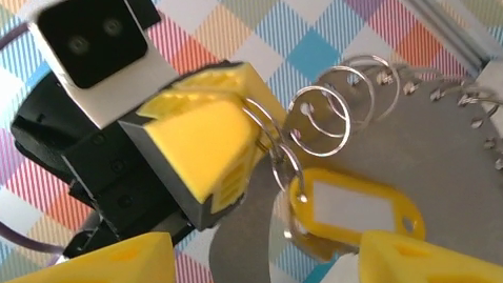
[request] Should you shift left or right to be lined up with the yellow key @ <353, 210>?
(A) right (B) left
[reply] (A) right
[request] Along the approach direction, how far must the gripper still advance to reach the yellow key @ <353, 210>?
(A) 197 mm (B) 92 mm (C) 43 mm (D) 418 mm
[reply] (C) 43 mm
